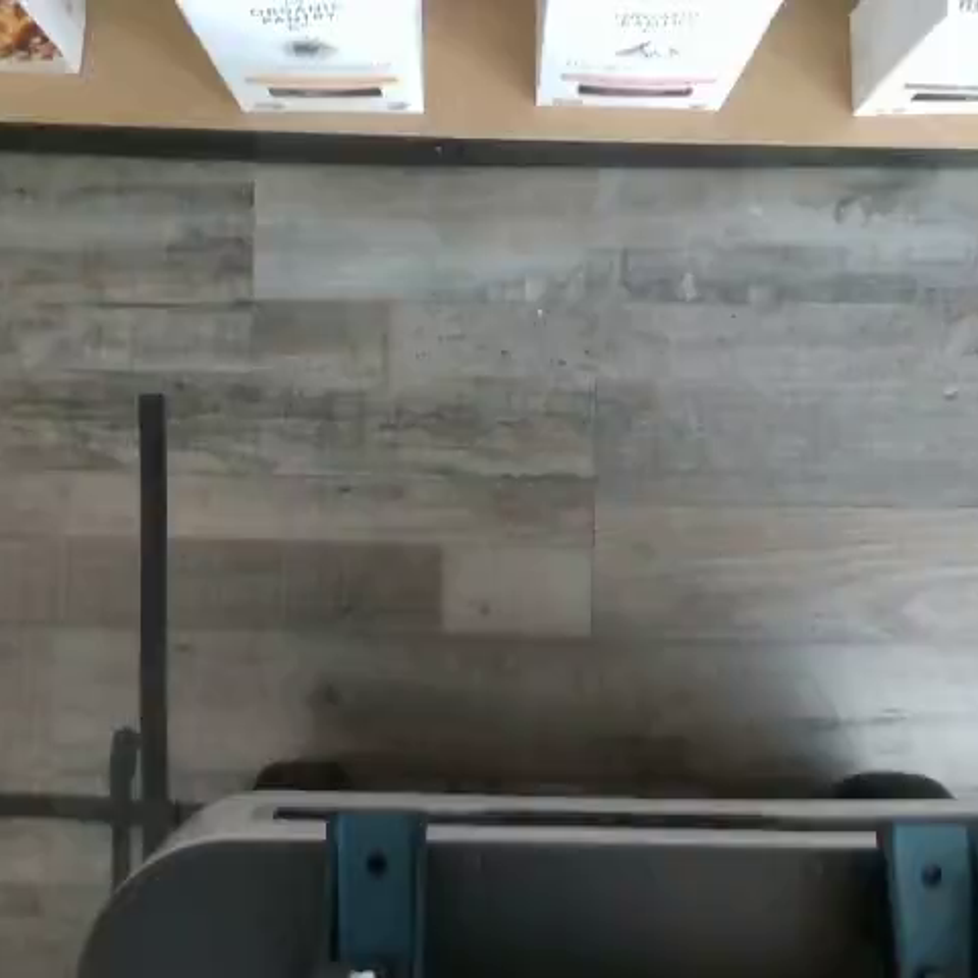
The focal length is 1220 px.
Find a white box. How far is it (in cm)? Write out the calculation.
Position in the image: (288, 56)
Opposite edges: (210, 56), (420, 56)
Size in pixels = 420 - 210 = 210 px
True size ≈ 12.0 cm
Distance from the camera = focal length × true size / size in pixels = 1220 × 12.0 / 210 = 69.7 cm
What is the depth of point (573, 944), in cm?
54.7
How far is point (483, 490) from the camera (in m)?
0.877
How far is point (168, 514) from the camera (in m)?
0.885
